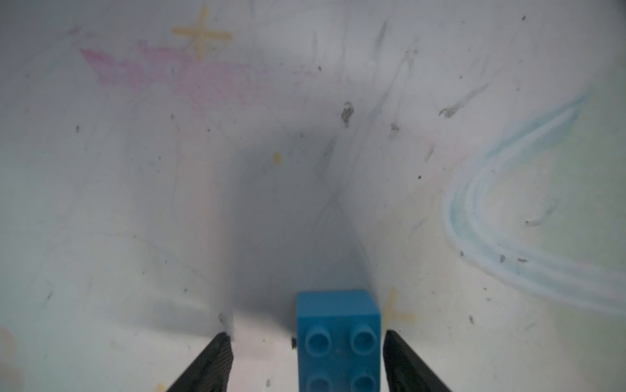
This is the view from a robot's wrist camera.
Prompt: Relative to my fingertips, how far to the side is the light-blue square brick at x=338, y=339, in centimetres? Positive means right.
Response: +1.2

